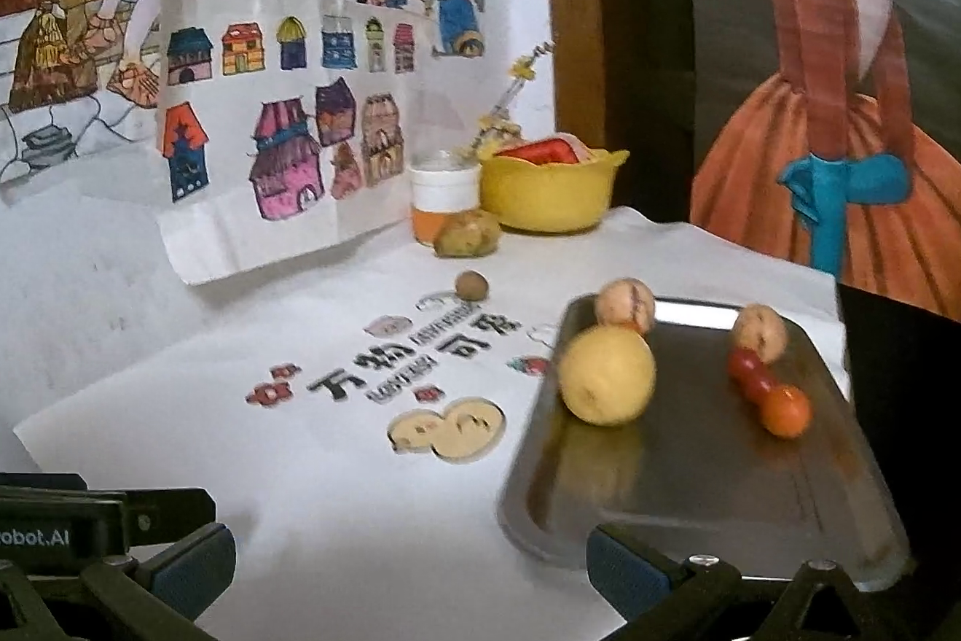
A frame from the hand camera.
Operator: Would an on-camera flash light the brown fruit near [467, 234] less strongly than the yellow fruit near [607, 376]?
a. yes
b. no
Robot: a
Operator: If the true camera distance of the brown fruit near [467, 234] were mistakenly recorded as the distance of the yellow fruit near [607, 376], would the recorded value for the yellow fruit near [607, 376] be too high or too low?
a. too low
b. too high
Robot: b
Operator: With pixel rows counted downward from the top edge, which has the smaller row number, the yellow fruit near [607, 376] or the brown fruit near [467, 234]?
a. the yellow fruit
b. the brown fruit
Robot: b
